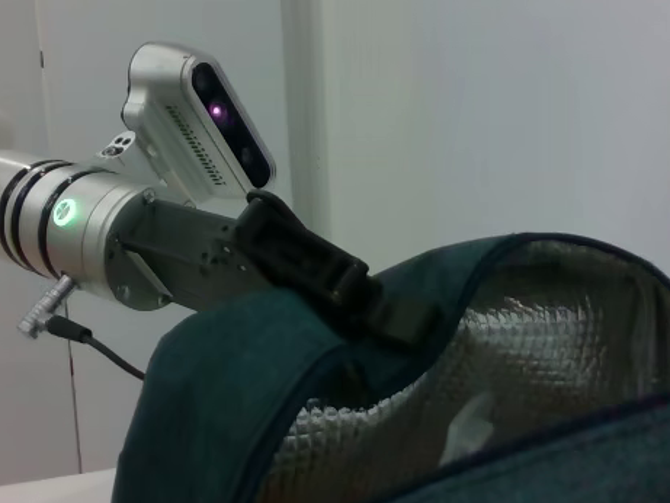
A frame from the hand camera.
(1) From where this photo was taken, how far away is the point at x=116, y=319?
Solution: 1.461m
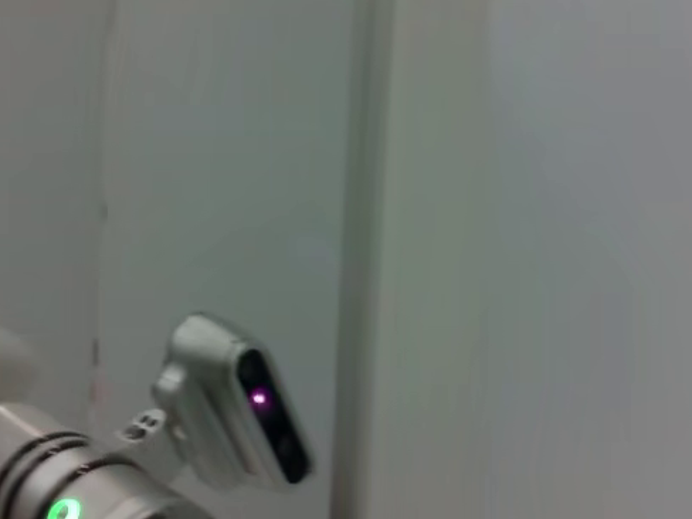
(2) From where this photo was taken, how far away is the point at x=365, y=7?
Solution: 1.305m
